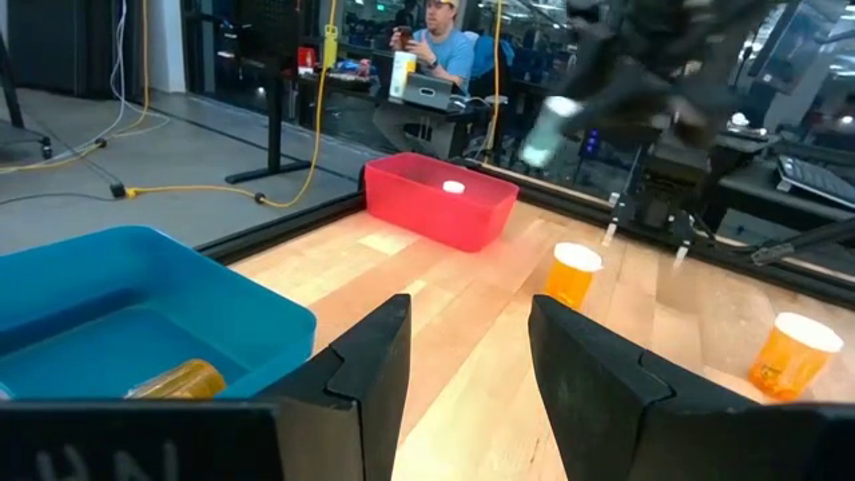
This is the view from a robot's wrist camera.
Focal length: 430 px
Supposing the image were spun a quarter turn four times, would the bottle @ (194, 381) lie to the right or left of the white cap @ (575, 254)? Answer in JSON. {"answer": "left"}
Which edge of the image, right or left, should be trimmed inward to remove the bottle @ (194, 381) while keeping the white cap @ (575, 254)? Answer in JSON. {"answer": "left"}
